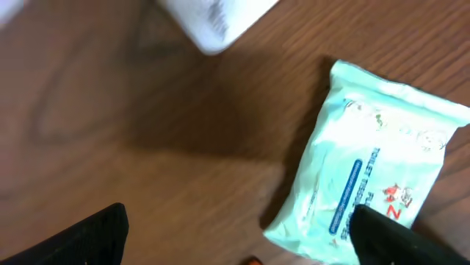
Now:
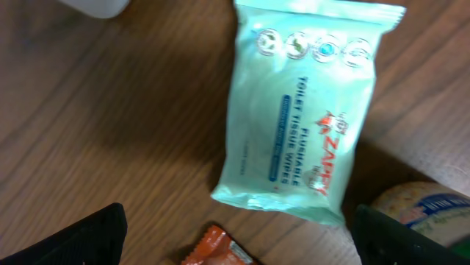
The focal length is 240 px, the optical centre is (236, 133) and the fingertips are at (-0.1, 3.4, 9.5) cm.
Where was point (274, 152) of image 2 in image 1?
[339, 207]
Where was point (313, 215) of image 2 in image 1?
out of view
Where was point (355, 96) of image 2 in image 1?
[423, 176]
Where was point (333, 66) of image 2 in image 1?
[407, 145]
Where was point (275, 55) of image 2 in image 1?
[358, 124]
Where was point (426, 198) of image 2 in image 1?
out of view
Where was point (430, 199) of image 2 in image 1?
out of view
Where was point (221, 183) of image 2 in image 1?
[280, 223]
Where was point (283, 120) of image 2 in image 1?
[352, 181]
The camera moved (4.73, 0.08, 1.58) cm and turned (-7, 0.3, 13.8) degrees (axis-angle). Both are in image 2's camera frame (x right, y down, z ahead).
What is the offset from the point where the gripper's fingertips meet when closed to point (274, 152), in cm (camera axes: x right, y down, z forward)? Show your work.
Match in image 1: (339, 207)
Lens distortion: small
Corrected for the turn = (339, 207) rotated by (7, -0.3, -13.8) degrees = (346, 151)
Disparity in x = 346 − 274 = 72 px
Pixels from centre = 346 − 236 = 110 px
Depth = (focal length × move right − pixels from centre × move ahead) ÷ disparity = (240 × 4.73 − 110 × 1.58) ÷ 72 = (1135.2 − 173.8) ÷ 72 = 961.4 ÷ 72 = 13.4 cm
Right of the camera = (x − centre x) × depth ÷ focal length = (274 − 236) × 13.4 ÷ 240 = 2.1 cm
Down from the camera = (y − centre y) × depth ÷ focal length = (152 − 133) × 13.4 ÷ 240 = 1.1 cm
Offset = (right, down, depth) − fingertips = (2.1, 1.1, 13.4) − (-0.1, 3.4, 9.5) = (2.2, -2.3, 3.9) cm
Between the fingers? no
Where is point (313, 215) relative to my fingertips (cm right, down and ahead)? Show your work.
Match in image 1: out of view, so can't triangulate
Depth by eye ≈ 13.7 cm
Right of the camera = (x − centre x) × depth ÷ focal length = (313 − 236) × 13.7 ÷ 240 = 4.4 cm
Down from the camera = (y − centre y) × depth ÷ focal length = (215 − 133) × 13.7 ÷ 240 = 4.7 cm
Offset = (right, down, depth) − fingertips = (4.4, 4.7, 13.7) − (-0.1, 3.4, 9.5) = (4.5, 1.3, 4.2) cm
Between the fingers? no
